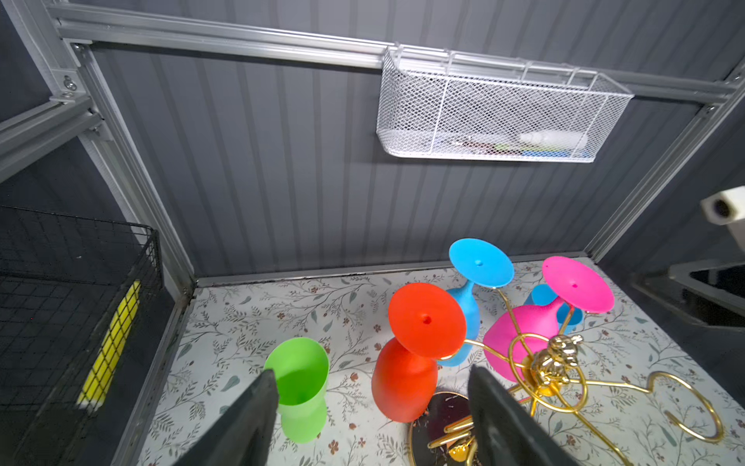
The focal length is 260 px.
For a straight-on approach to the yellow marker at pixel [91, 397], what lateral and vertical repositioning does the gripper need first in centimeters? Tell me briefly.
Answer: The move is 22.3 cm left and 11.4 cm down.
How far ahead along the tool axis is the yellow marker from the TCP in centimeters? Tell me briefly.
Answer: Around 7.3 cm forward.
